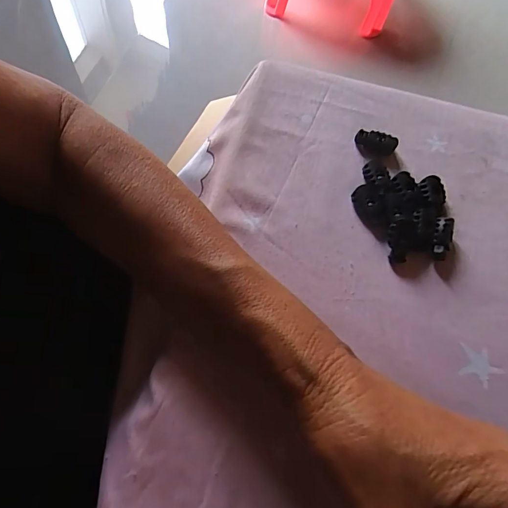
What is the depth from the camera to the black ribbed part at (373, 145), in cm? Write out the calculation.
Edge pixels: (354, 142), (397, 146)
Real span across the view ≈ 3.2 cm
Span in the image = √((397 - 354)² + (146 - 142)²) = 43 px
Focal length ≈ 390 px
Depth = focal length × real span / span in the image = 390 × 3.2 / 43 = 29.0 cm
